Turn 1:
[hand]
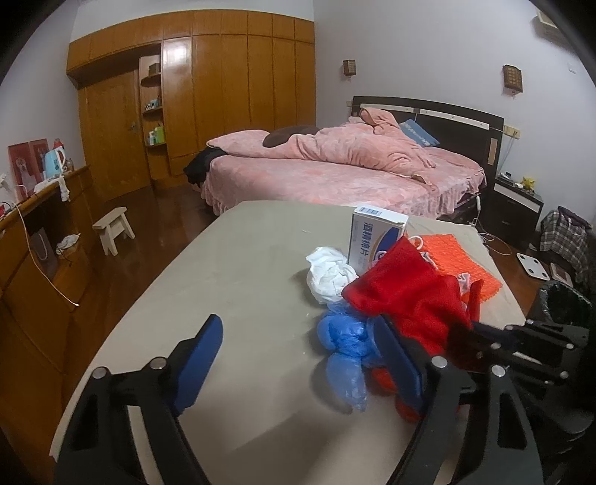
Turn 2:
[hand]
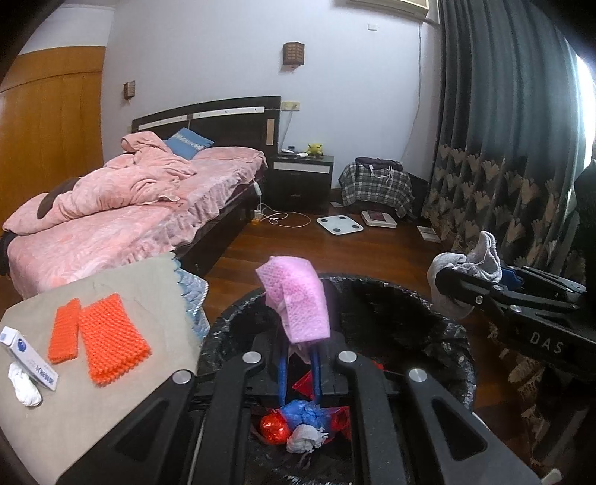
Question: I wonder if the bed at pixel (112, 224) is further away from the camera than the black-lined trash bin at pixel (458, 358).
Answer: Yes.

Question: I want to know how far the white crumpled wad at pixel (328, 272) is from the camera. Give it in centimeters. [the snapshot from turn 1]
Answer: 25.8 cm.

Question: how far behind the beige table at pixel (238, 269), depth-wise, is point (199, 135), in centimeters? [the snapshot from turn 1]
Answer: 212.5 cm.

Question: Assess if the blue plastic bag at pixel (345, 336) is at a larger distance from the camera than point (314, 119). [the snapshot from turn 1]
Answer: No.

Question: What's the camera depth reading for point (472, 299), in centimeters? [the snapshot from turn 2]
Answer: 10.4 cm.

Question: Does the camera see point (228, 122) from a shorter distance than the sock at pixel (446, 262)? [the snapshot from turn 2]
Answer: No.

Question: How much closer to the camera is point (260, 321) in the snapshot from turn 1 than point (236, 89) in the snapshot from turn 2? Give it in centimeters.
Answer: 150.7 cm.

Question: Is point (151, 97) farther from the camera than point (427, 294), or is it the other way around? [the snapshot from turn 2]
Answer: Point (151, 97).

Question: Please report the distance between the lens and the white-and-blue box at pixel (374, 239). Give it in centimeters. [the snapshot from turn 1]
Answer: 23.3 cm.

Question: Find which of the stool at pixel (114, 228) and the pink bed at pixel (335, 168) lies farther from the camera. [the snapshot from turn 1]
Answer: The stool.

